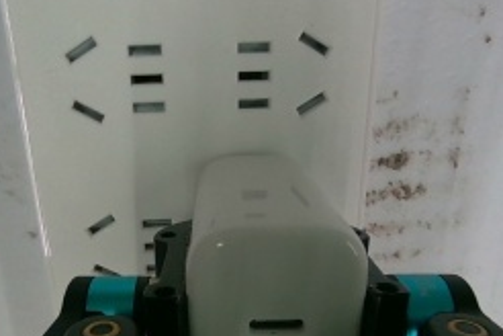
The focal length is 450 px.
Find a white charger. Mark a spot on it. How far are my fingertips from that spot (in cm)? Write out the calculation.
Where the fingertips would meet: at (245, 257), depth ≈ 11.2 cm
White charger: at (279, 257), depth ≈ 7.1 cm
Ahead = object depth − fingertip depth = 7.1 − 11.2 = -4.1 cm
Right of the fingertips ≈ 0.2 cm
Down from the fingertips ≈ -0.2 cm
Straight-line distance = √(ahead² + right² + down²) = √((-4.1)² + 0.2² + (-0.2)²) = 4.1 cm
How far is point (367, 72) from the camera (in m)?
0.107
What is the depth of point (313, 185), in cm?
8.4
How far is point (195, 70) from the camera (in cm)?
10.4
